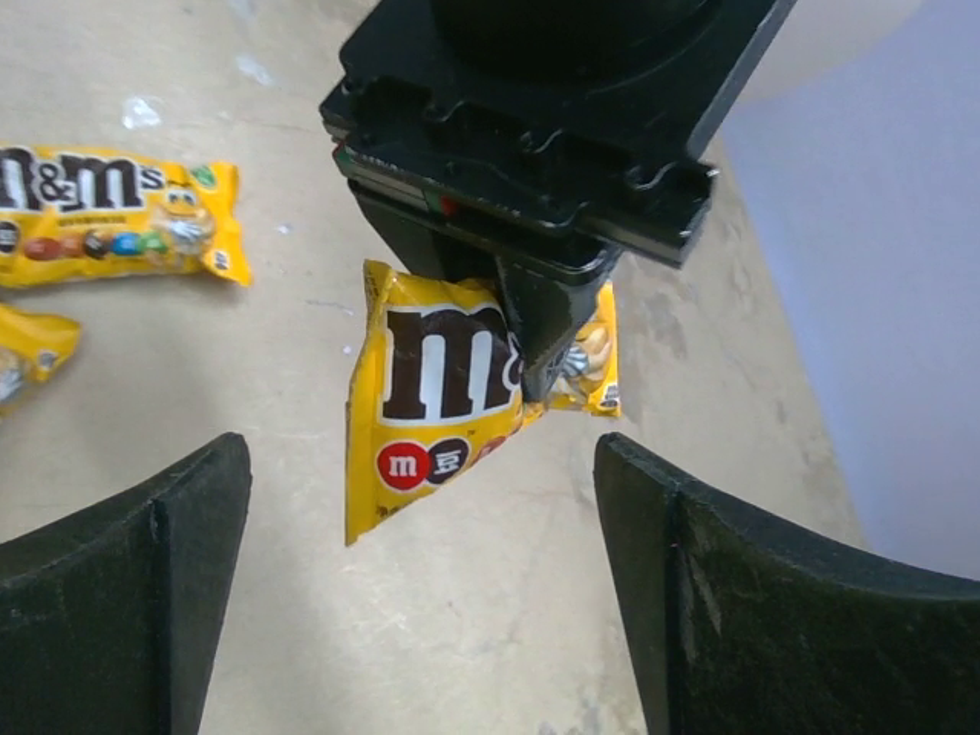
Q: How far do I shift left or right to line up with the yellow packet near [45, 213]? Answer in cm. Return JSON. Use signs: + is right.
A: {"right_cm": -15.5}
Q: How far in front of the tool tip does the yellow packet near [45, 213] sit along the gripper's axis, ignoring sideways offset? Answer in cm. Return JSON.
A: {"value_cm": 13.9}
